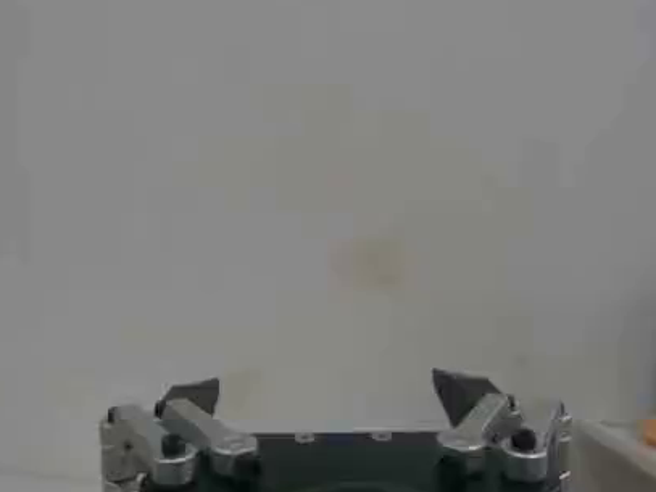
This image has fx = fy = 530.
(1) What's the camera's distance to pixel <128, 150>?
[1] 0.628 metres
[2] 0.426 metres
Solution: [1]
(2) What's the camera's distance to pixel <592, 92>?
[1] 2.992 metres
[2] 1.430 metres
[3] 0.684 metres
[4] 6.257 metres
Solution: [3]
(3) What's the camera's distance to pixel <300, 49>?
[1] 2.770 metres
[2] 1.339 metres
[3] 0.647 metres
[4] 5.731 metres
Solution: [3]
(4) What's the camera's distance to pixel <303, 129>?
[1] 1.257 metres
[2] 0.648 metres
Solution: [2]
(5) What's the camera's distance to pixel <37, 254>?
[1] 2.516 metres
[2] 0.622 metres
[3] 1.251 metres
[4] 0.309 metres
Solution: [2]
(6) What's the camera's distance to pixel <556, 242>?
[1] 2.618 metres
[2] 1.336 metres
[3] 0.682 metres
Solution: [3]
